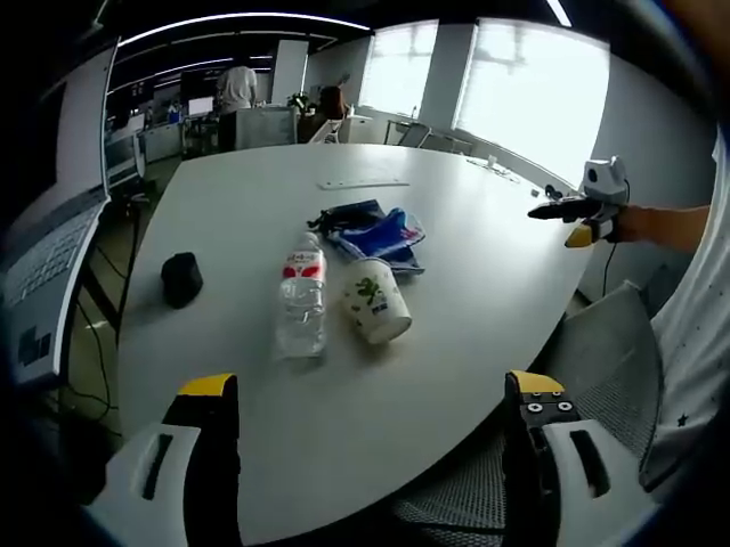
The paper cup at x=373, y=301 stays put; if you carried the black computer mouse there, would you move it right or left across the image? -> right
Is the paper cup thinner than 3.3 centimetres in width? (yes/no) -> no
